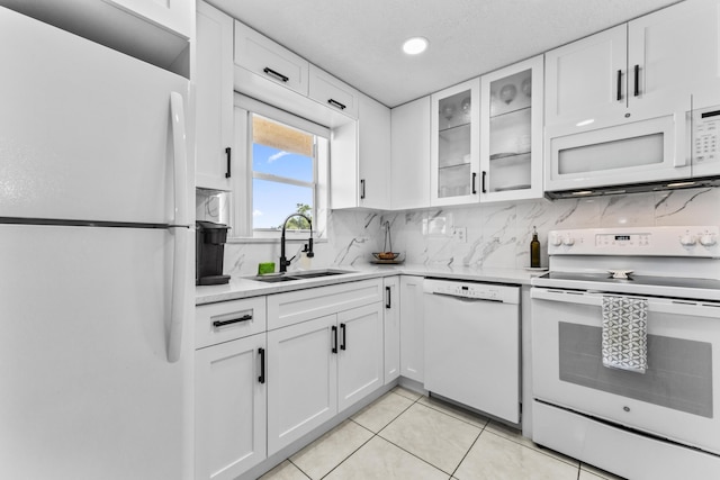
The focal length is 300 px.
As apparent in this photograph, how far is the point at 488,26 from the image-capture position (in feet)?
5.84

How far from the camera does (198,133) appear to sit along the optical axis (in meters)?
1.55

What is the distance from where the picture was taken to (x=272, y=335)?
4.90ft

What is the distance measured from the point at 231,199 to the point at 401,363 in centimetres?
174

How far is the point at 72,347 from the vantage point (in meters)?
0.77

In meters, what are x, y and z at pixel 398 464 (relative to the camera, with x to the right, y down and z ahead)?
(0.20, 1.18, 1.57)

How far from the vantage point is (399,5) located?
1614mm

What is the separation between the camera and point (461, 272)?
2100mm

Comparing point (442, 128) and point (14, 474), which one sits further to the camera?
point (442, 128)

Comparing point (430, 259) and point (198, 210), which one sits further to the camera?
point (430, 259)

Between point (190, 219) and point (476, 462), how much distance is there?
5.92ft

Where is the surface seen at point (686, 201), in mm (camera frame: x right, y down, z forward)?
(1935, -226, 1780)

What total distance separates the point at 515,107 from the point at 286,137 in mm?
1745

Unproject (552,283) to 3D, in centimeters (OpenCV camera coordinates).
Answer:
(105, 24, 164)

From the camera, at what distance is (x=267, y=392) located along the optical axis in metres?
1.46

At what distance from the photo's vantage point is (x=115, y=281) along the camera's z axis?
828 mm

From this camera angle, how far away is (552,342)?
5.37 feet

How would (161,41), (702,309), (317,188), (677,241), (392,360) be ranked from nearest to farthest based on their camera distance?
1. (161,41)
2. (702,309)
3. (677,241)
4. (392,360)
5. (317,188)

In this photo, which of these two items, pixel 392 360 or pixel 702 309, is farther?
pixel 392 360

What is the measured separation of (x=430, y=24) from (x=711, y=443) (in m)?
2.41

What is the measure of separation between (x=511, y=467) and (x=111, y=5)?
248 cm

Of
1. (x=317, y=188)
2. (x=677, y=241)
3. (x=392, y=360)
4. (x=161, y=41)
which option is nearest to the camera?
(x=161, y=41)

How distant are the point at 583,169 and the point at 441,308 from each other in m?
1.23
